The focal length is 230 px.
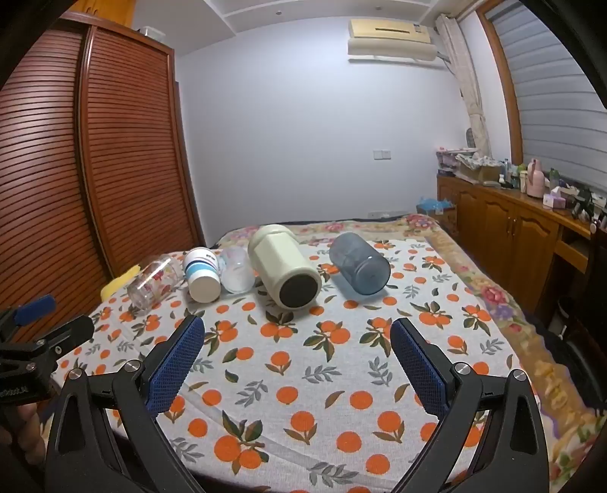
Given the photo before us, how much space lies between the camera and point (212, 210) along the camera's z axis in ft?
7.848

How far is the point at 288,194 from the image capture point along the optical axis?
88.51 inches

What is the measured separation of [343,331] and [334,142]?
2077 millimetres

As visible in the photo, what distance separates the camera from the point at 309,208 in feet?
7.471

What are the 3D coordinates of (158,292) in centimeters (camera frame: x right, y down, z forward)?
(-23.9, 7.2, 34.8)

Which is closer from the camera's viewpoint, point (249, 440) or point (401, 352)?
point (401, 352)

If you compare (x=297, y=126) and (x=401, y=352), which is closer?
(x=401, y=352)

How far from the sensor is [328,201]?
2231 millimetres

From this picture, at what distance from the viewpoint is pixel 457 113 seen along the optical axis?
1.665 m

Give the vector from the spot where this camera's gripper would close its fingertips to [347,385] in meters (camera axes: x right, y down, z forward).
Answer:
(0.047, 0.092, 0.064)

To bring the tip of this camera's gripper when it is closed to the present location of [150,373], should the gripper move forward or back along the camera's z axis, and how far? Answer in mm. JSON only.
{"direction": "back", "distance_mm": 67}

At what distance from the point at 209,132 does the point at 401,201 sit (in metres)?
2.071

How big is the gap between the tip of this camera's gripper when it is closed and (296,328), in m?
0.162

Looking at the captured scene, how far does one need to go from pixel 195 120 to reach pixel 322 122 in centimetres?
131.0

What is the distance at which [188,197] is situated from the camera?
1346mm

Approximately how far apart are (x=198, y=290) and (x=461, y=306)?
15.27 inches

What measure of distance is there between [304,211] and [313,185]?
282mm

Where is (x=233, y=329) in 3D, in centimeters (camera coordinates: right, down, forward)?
(-8.4, 10.3, 28.8)

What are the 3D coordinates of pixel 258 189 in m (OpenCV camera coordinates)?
(-0.382, -0.616, 2.252)

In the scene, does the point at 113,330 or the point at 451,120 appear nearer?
the point at 113,330

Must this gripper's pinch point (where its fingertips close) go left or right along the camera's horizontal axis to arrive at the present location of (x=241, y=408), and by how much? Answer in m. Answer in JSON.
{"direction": "left", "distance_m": 0.053}

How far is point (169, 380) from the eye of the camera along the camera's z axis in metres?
0.069

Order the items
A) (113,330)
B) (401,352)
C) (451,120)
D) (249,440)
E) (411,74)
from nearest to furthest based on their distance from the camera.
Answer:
(401,352), (249,440), (113,330), (411,74), (451,120)

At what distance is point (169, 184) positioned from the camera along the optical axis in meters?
1.146

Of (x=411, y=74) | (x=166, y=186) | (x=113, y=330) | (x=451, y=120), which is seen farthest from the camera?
(x=451, y=120)

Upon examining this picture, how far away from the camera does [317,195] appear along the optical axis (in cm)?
222.0

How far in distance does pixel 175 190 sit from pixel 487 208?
2038 mm
